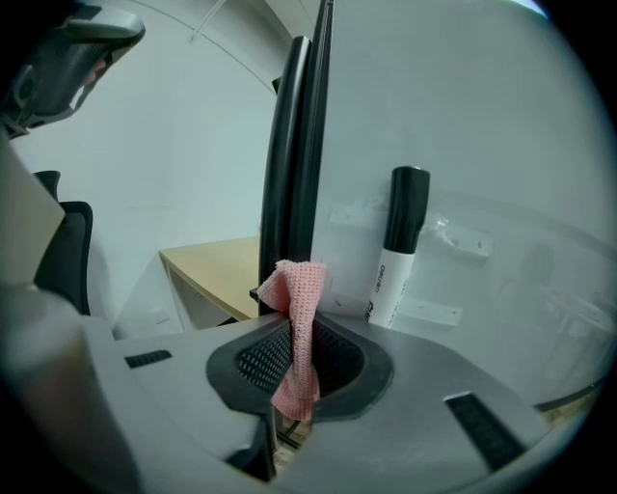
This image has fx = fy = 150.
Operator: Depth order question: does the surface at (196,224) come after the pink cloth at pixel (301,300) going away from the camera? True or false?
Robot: true
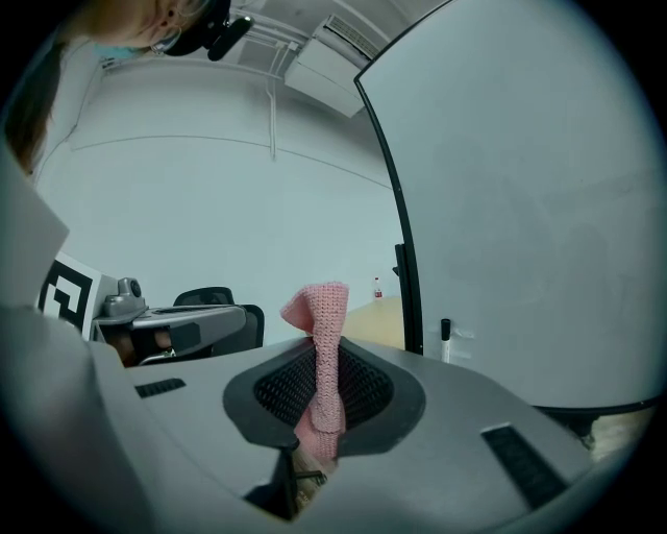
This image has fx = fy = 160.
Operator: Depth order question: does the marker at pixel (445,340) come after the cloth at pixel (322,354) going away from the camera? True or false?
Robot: true
